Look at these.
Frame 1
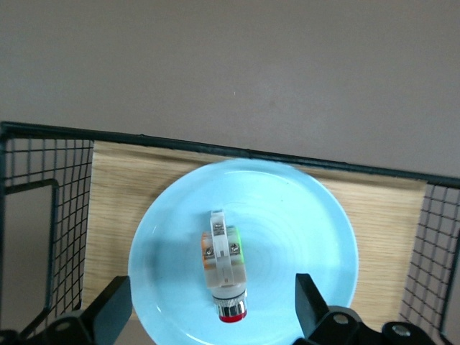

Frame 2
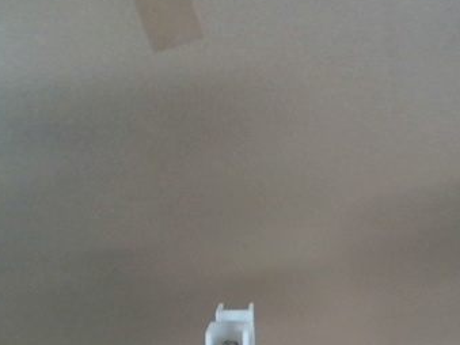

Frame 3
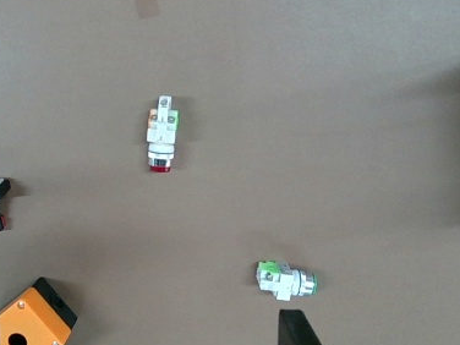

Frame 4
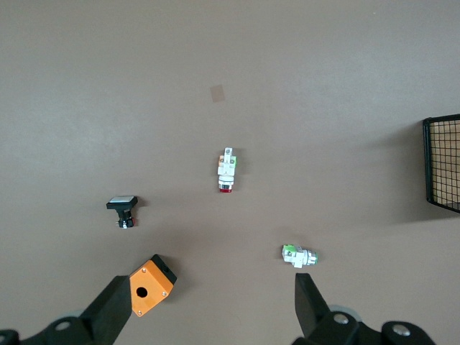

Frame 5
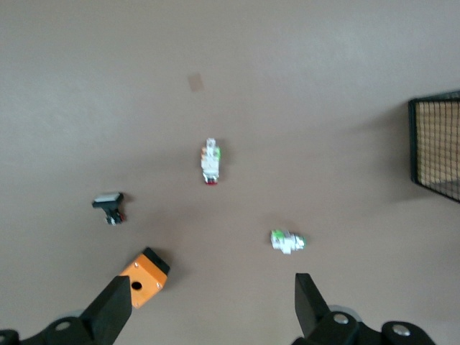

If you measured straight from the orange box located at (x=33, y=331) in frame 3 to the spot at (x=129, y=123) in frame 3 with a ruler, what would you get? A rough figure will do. 250 mm
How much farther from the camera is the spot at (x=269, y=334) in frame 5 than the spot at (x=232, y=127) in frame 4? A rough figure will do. 99 mm
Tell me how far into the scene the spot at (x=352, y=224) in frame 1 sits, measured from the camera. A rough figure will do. 247 mm
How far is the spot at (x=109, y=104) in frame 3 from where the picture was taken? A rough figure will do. 522 mm
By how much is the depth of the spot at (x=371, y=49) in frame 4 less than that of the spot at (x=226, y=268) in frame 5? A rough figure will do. 95 mm
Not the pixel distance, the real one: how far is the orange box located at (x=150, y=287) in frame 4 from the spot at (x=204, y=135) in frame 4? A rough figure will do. 301 mm
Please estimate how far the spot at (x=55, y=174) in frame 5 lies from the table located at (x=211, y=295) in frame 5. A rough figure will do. 409 mm
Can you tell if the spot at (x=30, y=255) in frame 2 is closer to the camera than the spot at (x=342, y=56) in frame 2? no
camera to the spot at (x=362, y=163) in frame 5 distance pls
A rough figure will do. 521 mm
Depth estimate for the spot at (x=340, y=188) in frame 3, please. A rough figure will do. 554 mm
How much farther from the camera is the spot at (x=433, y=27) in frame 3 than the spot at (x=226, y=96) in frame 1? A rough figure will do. 146 mm
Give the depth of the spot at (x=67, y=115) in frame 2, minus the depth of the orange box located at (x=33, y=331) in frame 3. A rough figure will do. -251 mm
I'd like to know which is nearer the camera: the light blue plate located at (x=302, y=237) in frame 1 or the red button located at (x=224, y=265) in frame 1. the red button
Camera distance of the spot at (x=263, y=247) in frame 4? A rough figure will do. 554 mm
